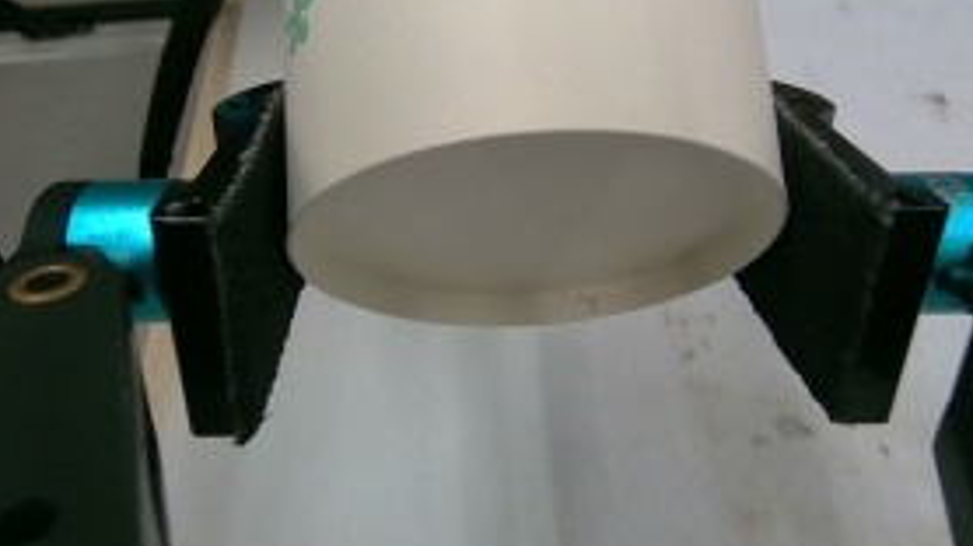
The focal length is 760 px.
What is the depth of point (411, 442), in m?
0.196
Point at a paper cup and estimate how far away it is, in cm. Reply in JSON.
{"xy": [533, 155], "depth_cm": 7.3}
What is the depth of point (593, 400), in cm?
20.0
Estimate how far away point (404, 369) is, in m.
0.211
